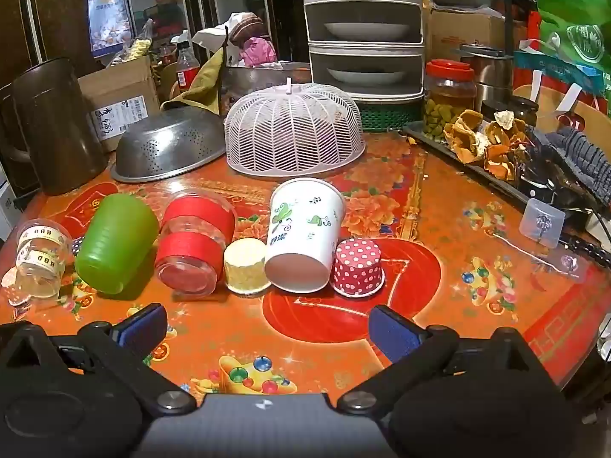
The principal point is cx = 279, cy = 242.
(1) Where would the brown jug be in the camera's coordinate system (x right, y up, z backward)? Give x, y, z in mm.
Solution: (-389, 149, -506)
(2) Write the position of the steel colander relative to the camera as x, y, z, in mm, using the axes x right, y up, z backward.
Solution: (-157, 149, -500)
